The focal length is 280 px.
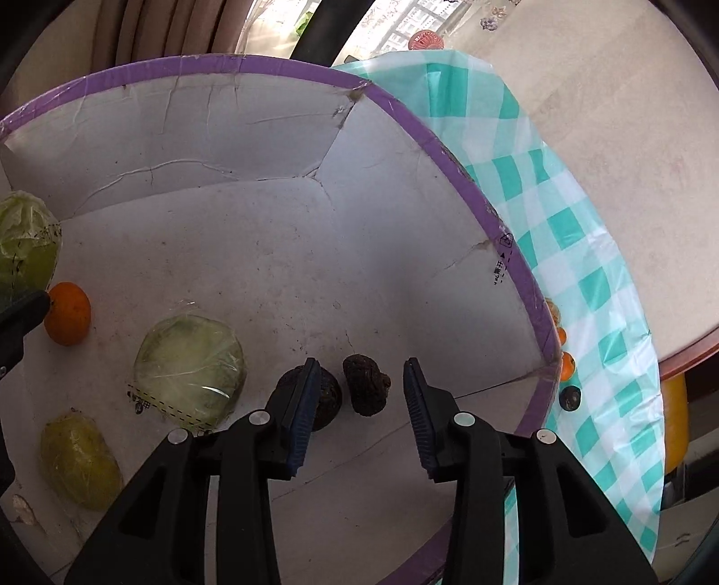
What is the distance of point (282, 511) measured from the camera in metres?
0.117

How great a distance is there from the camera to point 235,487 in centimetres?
5.0

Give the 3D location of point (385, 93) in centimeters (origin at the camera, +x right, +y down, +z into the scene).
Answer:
(1.8, -15.8, 17.0)

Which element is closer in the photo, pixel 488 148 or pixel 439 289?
pixel 439 289

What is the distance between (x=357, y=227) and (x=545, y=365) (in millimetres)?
184

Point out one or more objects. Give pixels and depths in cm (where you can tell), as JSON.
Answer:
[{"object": "dark wrinkled fruit", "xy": [366, 385], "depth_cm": 15.7}, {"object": "yellow-green wrapped fruit", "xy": [81, 459]}, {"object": "bright orange", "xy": [68, 313]}, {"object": "turquoise checked cloth", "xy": [584, 279], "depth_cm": 34.3}]

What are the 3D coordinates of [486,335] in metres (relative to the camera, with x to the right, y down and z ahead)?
(0.082, 0.024, 0.167)

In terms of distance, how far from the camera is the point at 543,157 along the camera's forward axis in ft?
1.175

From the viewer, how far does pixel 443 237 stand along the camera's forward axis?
0.183m

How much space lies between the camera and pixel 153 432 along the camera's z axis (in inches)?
4.47

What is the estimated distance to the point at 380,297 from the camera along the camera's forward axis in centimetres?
23.1

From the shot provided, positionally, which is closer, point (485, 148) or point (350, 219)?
point (350, 219)

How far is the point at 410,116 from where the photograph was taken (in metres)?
0.169

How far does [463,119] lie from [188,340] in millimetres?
308

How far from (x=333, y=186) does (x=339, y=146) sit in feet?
0.129

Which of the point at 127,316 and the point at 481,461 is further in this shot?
the point at 127,316

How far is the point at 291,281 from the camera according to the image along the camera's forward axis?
202 millimetres

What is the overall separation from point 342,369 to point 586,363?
0.421 m
